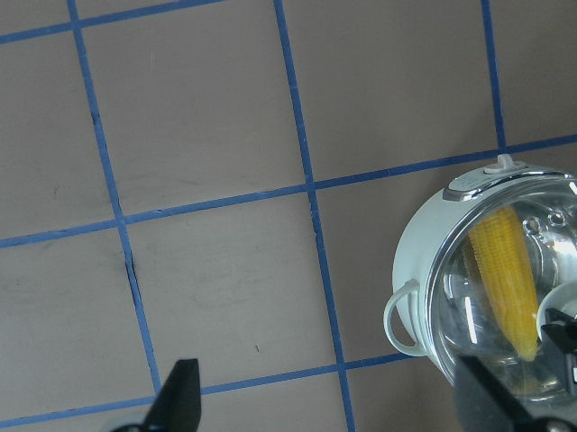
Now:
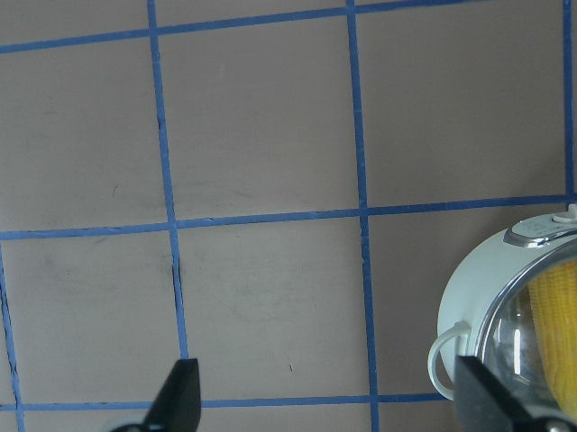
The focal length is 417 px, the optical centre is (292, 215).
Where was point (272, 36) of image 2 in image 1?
[199, 19]
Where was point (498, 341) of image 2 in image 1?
[449, 294]
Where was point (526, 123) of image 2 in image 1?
[455, 84]
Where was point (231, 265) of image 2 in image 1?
[185, 254]
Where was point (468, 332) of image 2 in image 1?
[417, 288]
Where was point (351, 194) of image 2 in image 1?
[296, 171]
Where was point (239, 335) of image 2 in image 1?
[202, 323]
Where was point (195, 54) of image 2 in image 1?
[122, 44]
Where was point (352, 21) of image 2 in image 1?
out of view
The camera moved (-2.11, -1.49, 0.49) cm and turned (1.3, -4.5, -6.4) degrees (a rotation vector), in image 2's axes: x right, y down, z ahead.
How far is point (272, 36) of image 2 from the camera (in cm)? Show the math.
Match in image 1: (199, 19)
Lens distortion: small
Without the rotation = (199, 19) rotated by (-1.3, 4.5, 6.4) degrees = (255, 26)
Disparity in x = 255 - 272 = -17 px
Pixels from centre = 255 - 292 = -37 px
Depth = (focal length · move right - pixels from centre · move ahead) / disparity = (417 · (-2.11) - (-37) · 0.49) / (-17) = (-879.87 - (-18.13)) / (-17) = -861.74 / (-17) = 50.7 cm
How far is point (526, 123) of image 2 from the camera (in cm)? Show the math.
Match in image 1: (455, 84)
Lens distortion: small
Without the rotation = (455, 84) rotated by (-1.3, 4.5, 6.4) degrees = (506, 111)
Disparity in x = 506 - 526 = -20 px
Pixels from centre = 506 - 292 = 214 px
Depth = (focal length · move right - pixels from centre · move ahead) / disparity = (417 · (-2.11) - 214 · 0.49) / (-20) = (-879.87 - 104.86) / (-20) = -984.73 / (-20) = 49.2 cm
